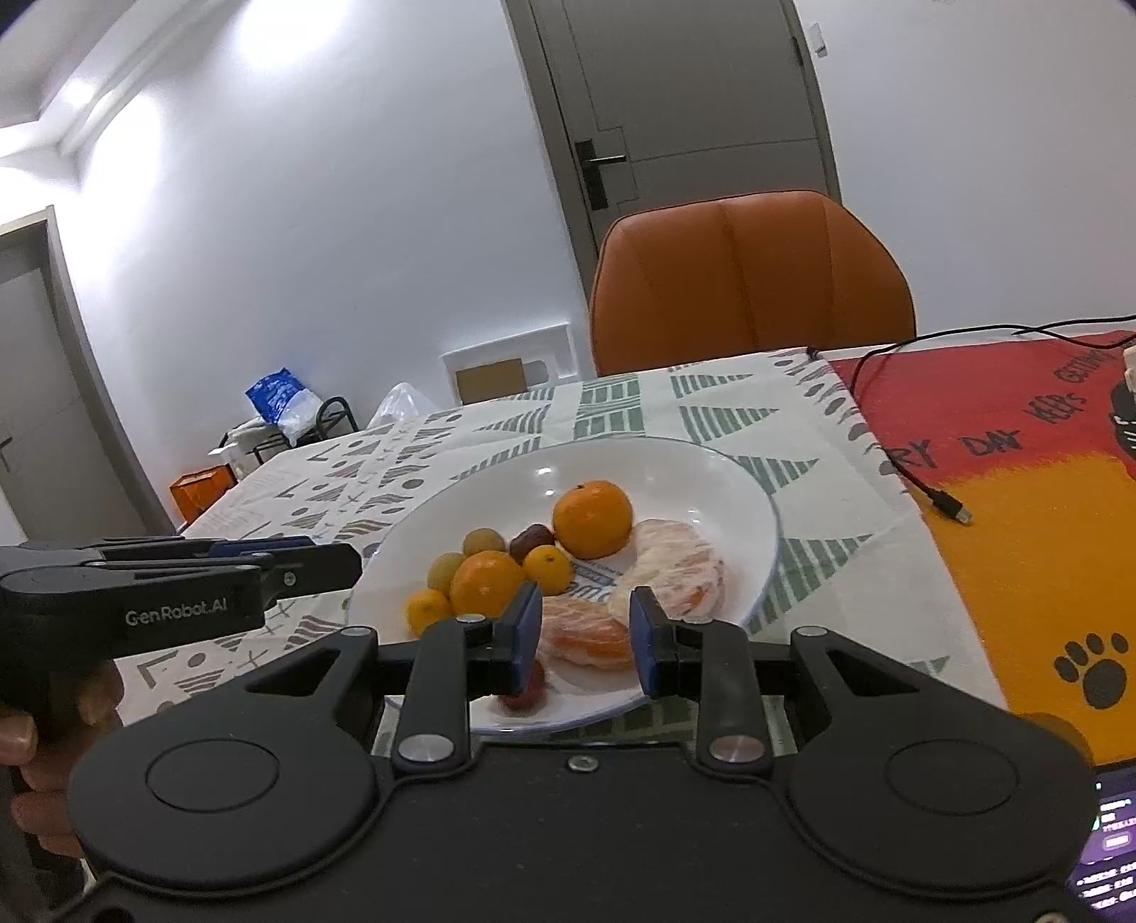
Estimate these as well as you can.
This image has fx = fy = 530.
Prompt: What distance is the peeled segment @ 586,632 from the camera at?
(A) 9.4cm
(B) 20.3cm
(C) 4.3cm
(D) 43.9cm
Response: (B)

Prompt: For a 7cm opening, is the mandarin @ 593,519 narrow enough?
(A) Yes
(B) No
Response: (A)

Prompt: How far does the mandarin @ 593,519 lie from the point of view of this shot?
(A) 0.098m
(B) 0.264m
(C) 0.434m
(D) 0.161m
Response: (B)

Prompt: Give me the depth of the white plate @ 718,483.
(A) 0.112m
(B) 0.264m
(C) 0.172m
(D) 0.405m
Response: (B)

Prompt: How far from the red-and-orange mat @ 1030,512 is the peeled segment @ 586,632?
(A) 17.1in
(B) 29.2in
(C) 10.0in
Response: (C)

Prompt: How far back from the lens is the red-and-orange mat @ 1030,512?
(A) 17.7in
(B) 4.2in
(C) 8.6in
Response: (C)

